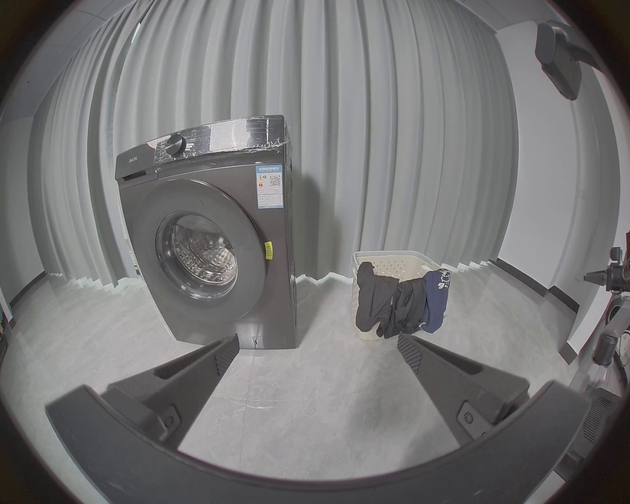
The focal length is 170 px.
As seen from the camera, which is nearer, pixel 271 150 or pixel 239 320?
pixel 271 150

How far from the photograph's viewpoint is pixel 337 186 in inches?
40.08

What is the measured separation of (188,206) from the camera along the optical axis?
38.5cm

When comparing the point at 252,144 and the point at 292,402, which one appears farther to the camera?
the point at 292,402

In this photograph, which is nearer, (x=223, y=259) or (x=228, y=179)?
(x=228, y=179)

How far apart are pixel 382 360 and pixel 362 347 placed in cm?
10.3

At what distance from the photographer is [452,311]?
0.843 meters

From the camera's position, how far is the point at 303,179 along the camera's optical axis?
964mm

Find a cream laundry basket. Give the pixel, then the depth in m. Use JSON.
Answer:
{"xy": [402, 264], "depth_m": 0.835}

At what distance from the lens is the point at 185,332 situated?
60.3 centimetres

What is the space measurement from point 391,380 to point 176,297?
34.06 inches

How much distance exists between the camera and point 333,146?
2.918 ft

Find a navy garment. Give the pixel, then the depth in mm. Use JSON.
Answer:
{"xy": [436, 298], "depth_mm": 566}

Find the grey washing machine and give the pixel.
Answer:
[217, 230]

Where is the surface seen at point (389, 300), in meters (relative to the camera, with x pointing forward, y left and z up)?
(0.554, -0.262, -0.170)

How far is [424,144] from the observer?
923 mm

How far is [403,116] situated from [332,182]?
0.657 m

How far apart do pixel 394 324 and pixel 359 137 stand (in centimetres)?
96.6

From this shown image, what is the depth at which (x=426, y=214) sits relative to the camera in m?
1.085

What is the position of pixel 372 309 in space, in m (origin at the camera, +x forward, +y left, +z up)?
(0.564, -0.204, -0.205)
